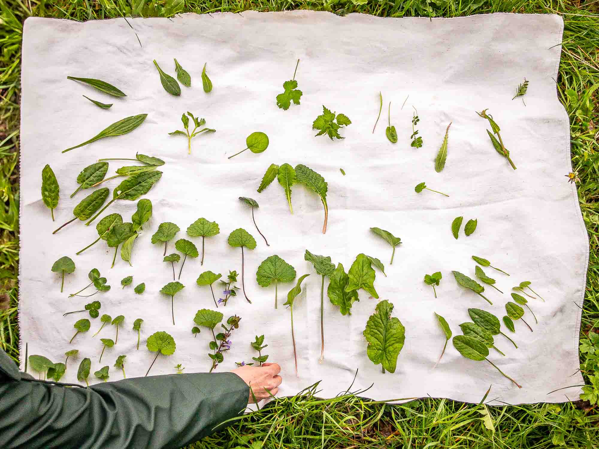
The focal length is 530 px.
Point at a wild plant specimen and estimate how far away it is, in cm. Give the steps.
Location: (323, 271)
Edge pixels: (318, 254), (321, 362)
Apparent span = √((321 - 318)² + (362 - 254)²) = 108 px
True span ≈ 19.3 cm
Depth = focal length × true span / apparent span = 530 × 19.3 / 108 = 94.7 cm
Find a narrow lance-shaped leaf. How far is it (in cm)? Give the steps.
Location: (290, 304)
Edge pixels: (296, 374), (302, 275)
Apparent span = √((302 - 296)² + (374 - 275)²) = 99 px
True span ≈ 17.8 cm
Depth = focal length × true span / apparent span = 530 × 17.8 / 99 = 95.3 cm
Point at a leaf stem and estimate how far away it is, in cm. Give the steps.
Location: (322, 321)
Edge pixels: (321, 362), (323, 274)
Apparent span = √((323 - 321)² + (362 - 274)²) = 88 px
True span ≈ 16.0 cm
Depth = focal length × true span / apparent span = 530 × 16.0 / 88 = 96.4 cm
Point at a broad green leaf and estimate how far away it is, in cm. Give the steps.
Location: (115, 129)
Edge pixels: (63, 152), (147, 115)
Apparent span = √((147 - 63)² + (152 - 115)²) = 92 px
True span ≈ 17.0 cm
Depth = focal length × true span / apparent span = 530 × 17.0 / 92 = 97.9 cm
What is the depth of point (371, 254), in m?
0.985
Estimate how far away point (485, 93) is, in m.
1.012
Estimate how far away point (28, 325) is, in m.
0.965
